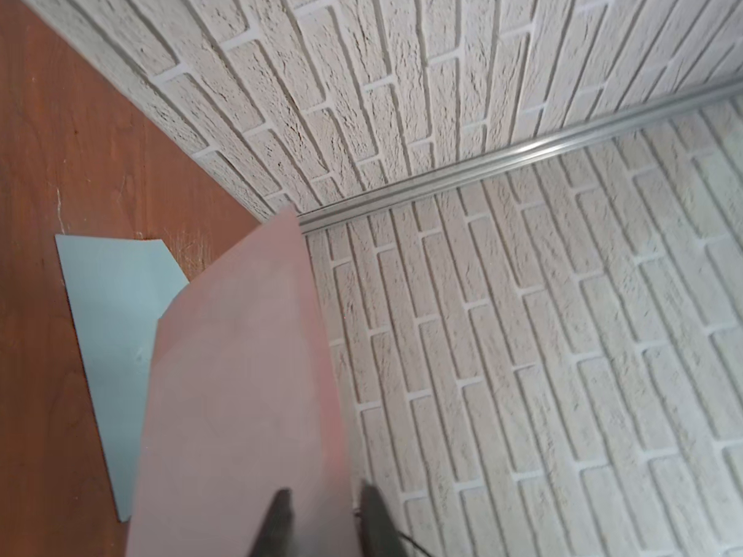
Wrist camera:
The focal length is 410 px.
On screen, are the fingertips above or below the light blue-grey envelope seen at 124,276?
In the shot, the fingertips are below the light blue-grey envelope seen at 124,276.
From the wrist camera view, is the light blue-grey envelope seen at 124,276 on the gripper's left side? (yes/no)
Yes.
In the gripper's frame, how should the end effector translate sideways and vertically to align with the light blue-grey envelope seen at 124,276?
The gripper should go 7.5 in to the left and 3.7 in down.
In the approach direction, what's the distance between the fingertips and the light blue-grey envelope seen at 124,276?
11.5 in along the approach axis.
